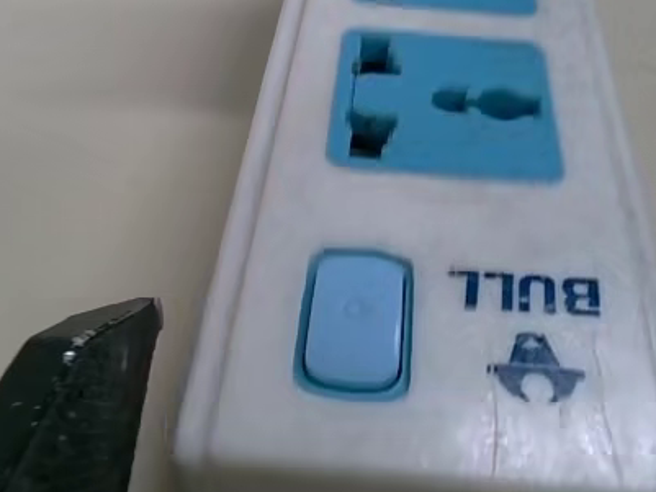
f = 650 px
**Question:** how far away is the blue switch from the camera in this shot
Roughly is fine.
**Answer:** 3 inches

**Question:** Is the blue switch's width under 1 inch? Return a boolean.
**Answer:** true

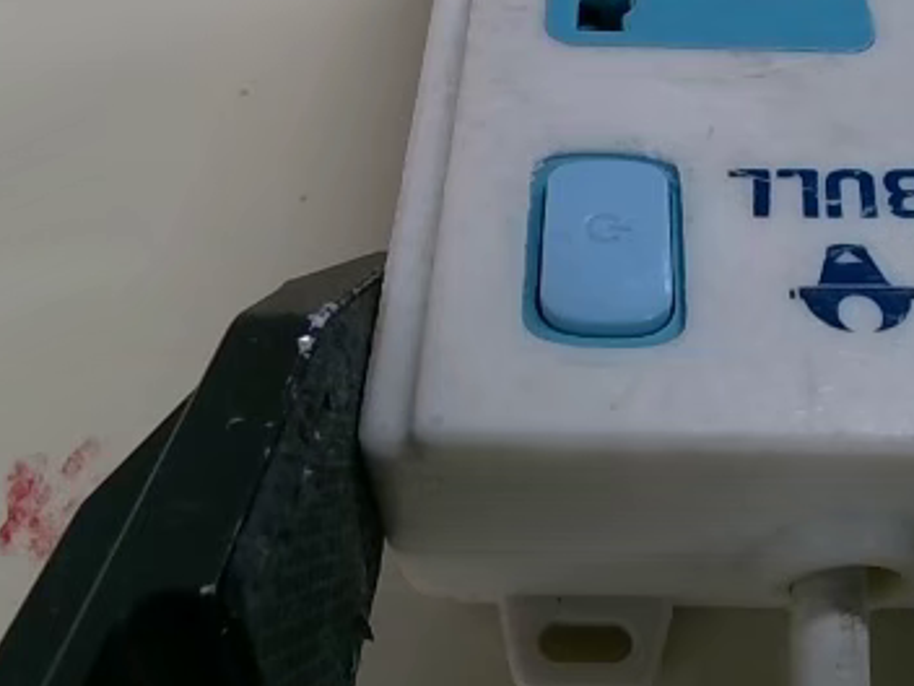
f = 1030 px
**Question:** how far away is the blue switch from the camera in this shot
Roughly is fine.
**Answer:** 3 inches

